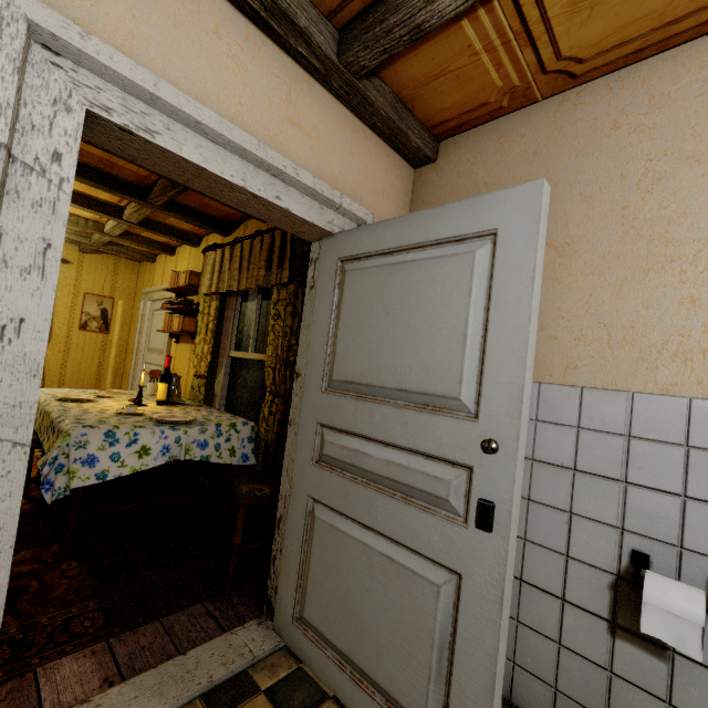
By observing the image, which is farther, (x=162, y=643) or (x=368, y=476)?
(x=162, y=643)

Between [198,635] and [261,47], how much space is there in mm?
2772

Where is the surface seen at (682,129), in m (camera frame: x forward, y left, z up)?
(1.45, -1.34, 0.91)

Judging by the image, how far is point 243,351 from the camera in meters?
3.71

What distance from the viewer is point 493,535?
1152 millimetres

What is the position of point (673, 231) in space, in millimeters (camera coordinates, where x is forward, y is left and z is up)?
(1427, -1286, 493)

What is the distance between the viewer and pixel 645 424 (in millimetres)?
1414

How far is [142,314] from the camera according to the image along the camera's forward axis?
5.96 meters

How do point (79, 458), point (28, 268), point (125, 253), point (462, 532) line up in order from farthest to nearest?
1. point (125, 253)
2. point (79, 458)
3. point (462, 532)
4. point (28, 268)

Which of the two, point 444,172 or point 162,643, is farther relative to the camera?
point 444,172

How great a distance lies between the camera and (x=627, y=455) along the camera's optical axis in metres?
1.44

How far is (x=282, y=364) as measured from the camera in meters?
2.83

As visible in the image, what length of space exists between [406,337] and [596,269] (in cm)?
93

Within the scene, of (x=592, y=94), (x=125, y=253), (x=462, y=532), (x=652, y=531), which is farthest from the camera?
(x=125, y=253)

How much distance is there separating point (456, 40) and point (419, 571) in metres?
2.23

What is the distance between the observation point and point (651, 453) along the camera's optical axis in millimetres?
1394

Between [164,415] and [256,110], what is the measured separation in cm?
218

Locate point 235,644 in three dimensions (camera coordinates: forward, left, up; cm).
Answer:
(172, 58, -141)

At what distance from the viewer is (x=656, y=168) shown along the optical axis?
4.88 ft

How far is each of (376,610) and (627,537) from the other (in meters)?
1.04

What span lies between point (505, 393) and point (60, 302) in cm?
692

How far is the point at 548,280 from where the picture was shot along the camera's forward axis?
1.72 metres

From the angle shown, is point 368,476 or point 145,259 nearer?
point 368,476
